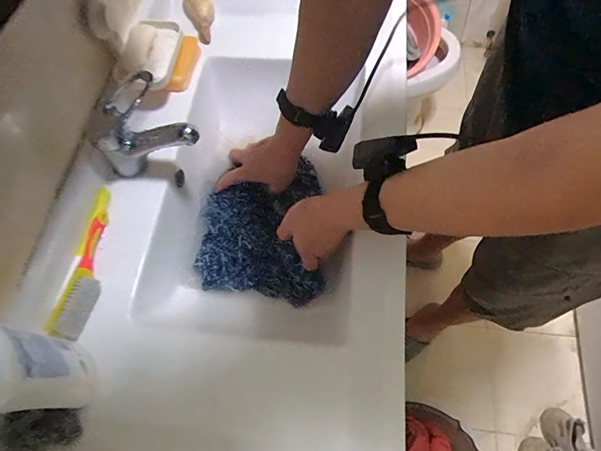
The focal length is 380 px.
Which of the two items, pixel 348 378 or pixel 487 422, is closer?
pixel 348 378

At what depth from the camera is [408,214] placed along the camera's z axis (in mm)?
368

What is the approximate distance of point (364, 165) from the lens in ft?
1.410

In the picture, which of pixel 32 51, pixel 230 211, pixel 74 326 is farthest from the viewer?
pixel 230 211

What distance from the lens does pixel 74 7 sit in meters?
0.488

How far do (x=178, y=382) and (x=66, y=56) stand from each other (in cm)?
45.4

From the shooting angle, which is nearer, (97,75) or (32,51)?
(32,51)

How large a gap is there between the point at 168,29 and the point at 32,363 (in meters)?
0.527

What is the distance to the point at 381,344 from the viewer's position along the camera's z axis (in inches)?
18.08

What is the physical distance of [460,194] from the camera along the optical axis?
32.9cm

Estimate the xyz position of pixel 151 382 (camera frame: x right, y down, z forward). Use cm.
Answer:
(-18.3, 19.4, 47.1)

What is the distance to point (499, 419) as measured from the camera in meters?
1.171

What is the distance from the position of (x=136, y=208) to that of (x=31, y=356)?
24.2cm

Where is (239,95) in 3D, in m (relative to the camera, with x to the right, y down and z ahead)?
(-0.122, -0.262, 0.770)

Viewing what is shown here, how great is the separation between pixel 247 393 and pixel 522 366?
3.733 feet

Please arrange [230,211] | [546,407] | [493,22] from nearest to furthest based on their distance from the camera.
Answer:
[230,211] < [546,407] < [493,22]

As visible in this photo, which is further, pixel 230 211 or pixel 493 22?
pixel 493 22

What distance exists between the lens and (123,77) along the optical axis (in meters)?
0.632

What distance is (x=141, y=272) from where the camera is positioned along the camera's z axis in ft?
1.761

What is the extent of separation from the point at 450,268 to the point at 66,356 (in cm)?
101.4

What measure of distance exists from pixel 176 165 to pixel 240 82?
26.7cm

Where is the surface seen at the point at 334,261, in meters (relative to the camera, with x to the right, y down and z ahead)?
(0.051, 0.054, 0.572)

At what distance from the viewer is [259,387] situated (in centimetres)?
46.5
